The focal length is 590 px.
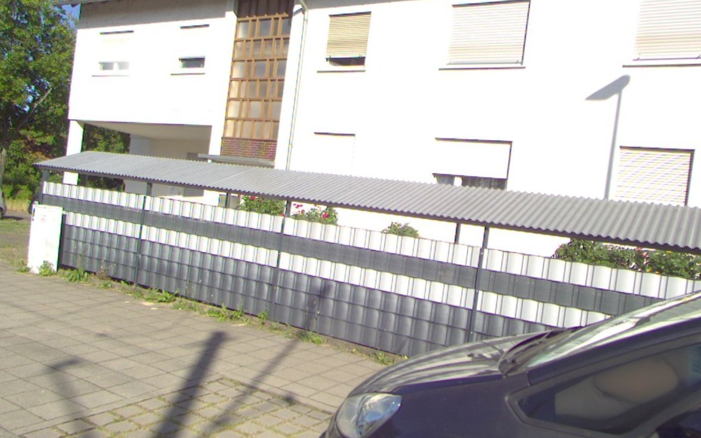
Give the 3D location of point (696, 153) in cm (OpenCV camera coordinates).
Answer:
(594, -108, 980)

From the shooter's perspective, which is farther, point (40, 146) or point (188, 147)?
point (40, 146)

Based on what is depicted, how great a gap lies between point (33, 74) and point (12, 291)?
91.9ft

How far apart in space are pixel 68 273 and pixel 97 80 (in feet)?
37.9

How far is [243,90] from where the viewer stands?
52.3ft

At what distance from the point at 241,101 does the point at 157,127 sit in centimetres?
391

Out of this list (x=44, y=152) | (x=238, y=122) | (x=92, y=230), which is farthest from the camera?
(x=44, y=152)

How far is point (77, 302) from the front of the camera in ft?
25.0

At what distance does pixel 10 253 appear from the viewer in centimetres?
1092

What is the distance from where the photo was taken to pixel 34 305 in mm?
7233

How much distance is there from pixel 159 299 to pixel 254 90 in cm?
1006

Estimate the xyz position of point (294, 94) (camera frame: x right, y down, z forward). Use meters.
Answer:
(-1.35, -2.94, 14.65)

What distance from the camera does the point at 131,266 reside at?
8.49 meters

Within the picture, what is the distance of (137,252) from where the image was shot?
334 inches

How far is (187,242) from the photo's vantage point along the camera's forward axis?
26.1 ft

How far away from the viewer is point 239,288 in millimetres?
7386

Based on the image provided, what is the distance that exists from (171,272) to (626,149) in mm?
8052

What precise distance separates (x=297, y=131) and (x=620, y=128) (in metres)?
7.43

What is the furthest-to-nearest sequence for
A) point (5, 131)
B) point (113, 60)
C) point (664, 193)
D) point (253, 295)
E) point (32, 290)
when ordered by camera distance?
point (5, 131)
point (113, 60)
point (664, 193)
point (32, 290)
point (253, 295)

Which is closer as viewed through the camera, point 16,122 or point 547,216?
point 547,216

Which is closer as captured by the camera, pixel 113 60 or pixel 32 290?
pixel 32 290

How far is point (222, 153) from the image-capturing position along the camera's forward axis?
15868 millimetres

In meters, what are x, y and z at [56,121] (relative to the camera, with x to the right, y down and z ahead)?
(-16.18, -5.14, 33.62)
